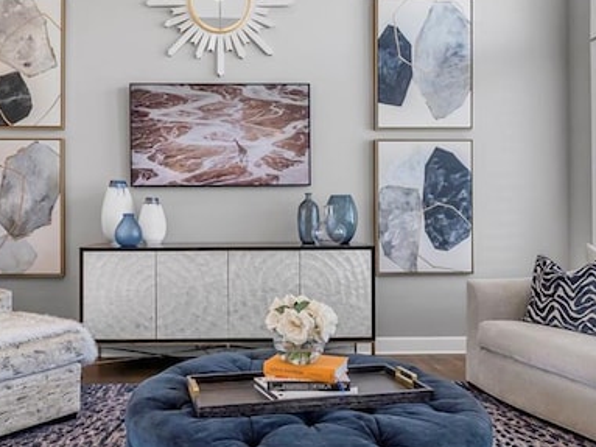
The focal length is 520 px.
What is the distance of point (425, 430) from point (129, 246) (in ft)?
7.76

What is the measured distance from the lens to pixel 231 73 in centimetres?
383

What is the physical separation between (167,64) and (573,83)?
301 cm

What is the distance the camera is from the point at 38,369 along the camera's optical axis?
2.30 meters

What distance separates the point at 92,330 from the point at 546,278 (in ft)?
8.79

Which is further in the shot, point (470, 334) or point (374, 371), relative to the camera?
point (470, 334)

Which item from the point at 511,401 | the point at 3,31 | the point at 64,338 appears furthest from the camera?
the point at 3,31

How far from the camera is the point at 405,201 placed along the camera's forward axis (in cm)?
399

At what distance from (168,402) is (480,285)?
2.15 m

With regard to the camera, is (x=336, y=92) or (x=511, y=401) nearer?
(x=511, y=401)

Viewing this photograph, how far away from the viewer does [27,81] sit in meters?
3.57

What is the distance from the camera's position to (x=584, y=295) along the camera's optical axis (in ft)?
9.56

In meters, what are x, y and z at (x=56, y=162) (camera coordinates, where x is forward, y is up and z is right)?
(3.60, 0.44, -1.75)

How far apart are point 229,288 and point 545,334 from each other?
1.76 meters

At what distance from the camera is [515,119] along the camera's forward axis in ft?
13.7

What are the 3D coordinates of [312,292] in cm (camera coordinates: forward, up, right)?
(342, -44, 8)

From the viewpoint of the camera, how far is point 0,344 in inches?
86.6

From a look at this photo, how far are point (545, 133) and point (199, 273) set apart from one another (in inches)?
111

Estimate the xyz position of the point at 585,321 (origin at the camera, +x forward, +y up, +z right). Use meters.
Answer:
(2.87, -0.50, 1.43)

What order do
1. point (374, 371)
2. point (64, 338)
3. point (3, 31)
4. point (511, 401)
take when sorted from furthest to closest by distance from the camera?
point (3, 31)
point (511, 401)
point (64, 338)
point (374, 371)

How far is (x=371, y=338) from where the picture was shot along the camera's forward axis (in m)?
3.48

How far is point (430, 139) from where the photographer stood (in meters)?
4.04

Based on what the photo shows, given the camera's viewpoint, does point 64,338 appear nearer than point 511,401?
Yes
